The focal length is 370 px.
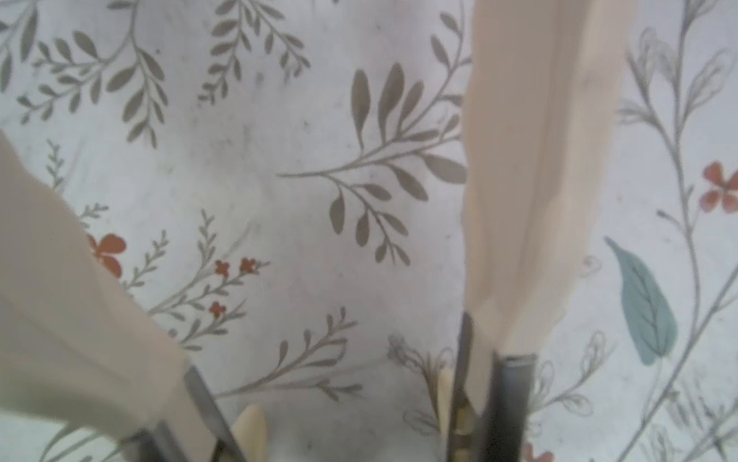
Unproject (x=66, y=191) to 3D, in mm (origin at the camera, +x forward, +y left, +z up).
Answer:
(91, 77, 9)

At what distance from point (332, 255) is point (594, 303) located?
72mm

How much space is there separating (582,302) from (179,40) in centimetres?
12.3

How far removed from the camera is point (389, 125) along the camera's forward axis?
9.6 centimetres

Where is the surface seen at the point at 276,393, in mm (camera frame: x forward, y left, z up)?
(95, 25, -41)

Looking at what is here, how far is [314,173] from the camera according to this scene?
95mm

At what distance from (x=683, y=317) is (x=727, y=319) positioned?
0.042 ft

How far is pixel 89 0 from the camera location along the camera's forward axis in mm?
90

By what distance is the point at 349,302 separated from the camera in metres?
0.10

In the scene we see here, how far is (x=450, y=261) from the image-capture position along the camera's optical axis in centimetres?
9.8

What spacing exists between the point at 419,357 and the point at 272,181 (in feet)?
0.19

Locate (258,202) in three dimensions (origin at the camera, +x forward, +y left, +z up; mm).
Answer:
(94, 29, 7)

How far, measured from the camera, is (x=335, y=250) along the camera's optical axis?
0.315 feet

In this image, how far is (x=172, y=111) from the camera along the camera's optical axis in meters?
0.09

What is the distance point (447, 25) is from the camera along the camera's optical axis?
0.10 m

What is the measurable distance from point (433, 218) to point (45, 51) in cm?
10.5

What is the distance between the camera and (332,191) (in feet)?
0.31
